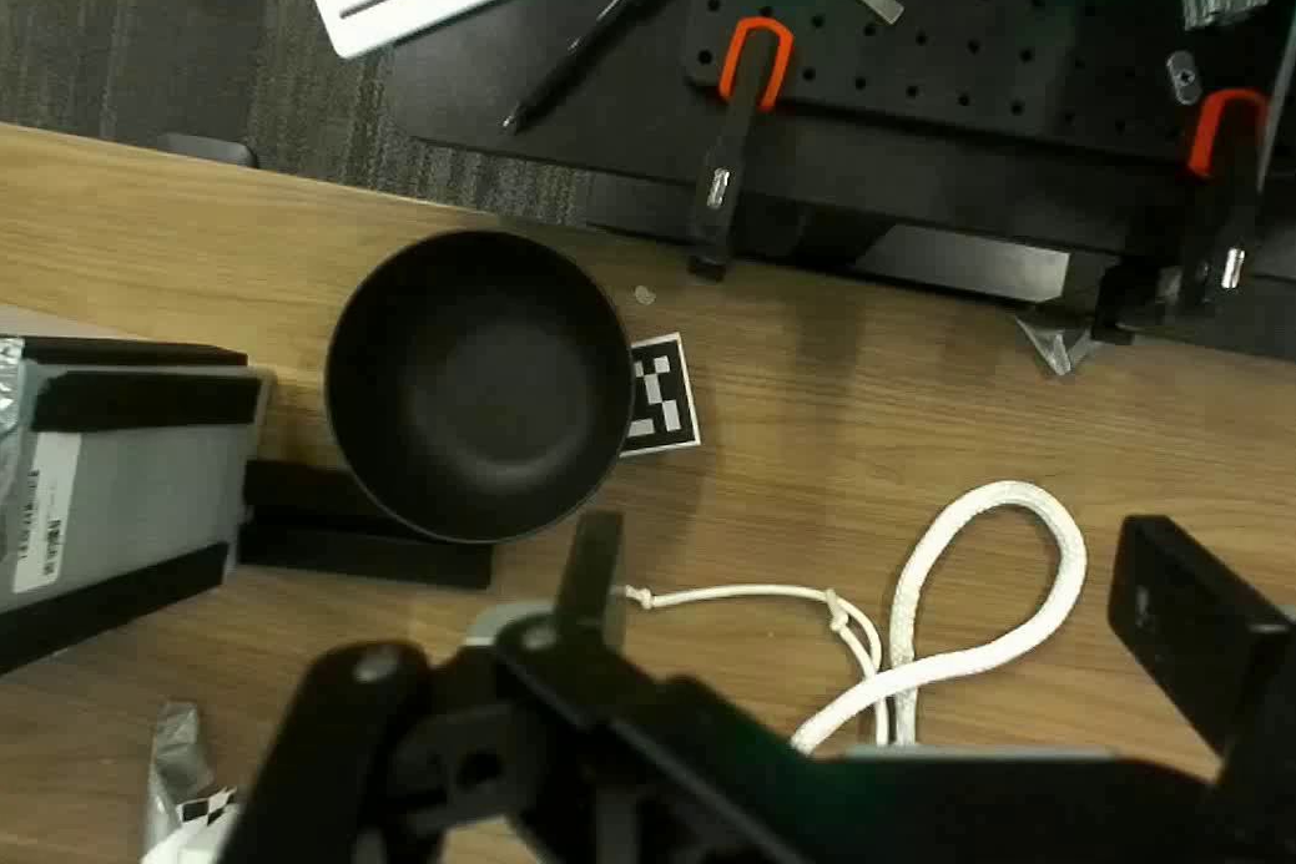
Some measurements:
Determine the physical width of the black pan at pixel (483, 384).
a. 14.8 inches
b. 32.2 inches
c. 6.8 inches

c.

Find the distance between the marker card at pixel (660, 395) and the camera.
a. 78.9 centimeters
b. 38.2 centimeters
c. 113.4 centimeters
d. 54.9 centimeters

d.

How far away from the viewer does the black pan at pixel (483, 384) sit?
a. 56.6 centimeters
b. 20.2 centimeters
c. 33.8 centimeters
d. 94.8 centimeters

a.

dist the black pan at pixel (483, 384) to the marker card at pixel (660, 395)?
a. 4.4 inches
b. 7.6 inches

a.

